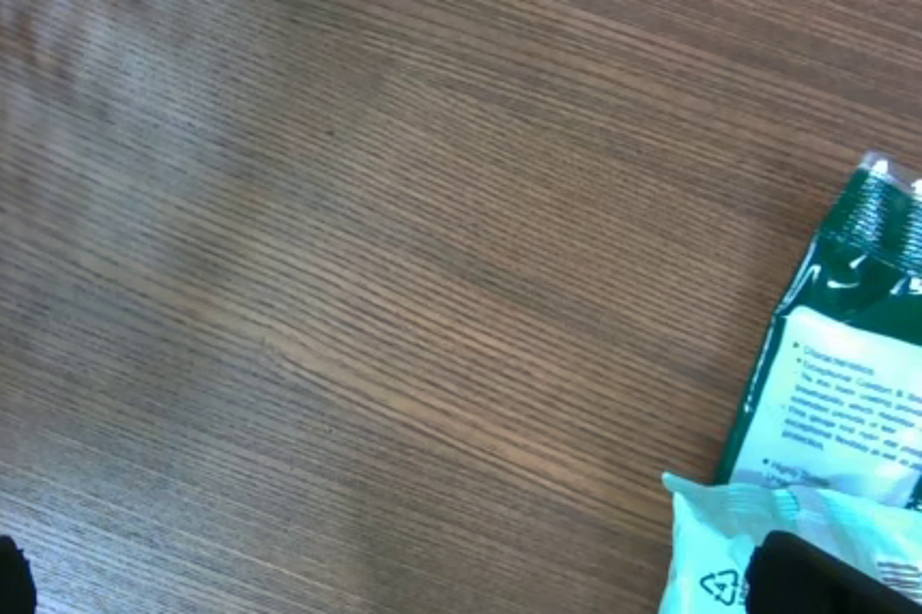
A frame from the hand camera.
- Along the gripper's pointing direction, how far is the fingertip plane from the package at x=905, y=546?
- 2.7in.
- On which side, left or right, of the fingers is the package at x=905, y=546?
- Right.
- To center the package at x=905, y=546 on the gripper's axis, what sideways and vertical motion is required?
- Right by 5.4in; down by 2.4in.
